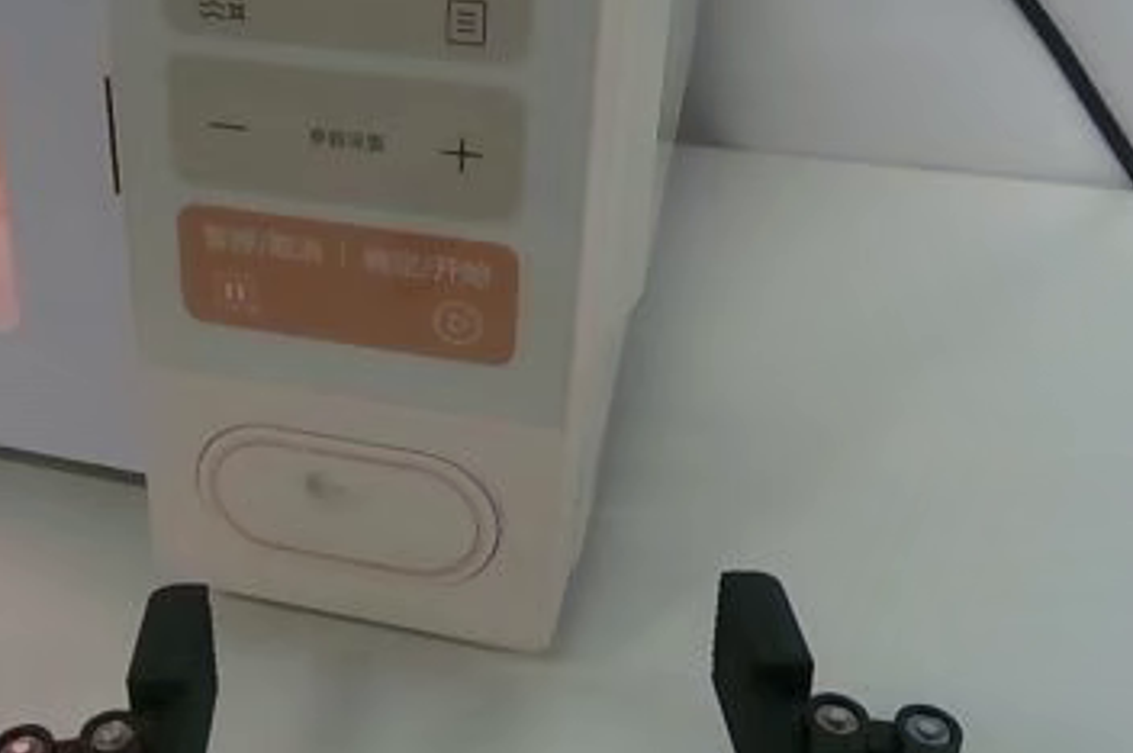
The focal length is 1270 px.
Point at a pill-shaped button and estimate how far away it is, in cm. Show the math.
Location: (342, 506)
Endpoints: (197, 478), (495, 528)
Span in the image = √((495 - 197)² + (528 - 478)²) = 302 px
Actual span ≈ 5.7 cm
Distance from the camera = focal length × actual span / span in the image = 1270 × 5.7 / 302 = 24.0 cm
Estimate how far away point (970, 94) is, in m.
0.464
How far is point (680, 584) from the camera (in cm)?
27.8
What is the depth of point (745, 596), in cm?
16.5
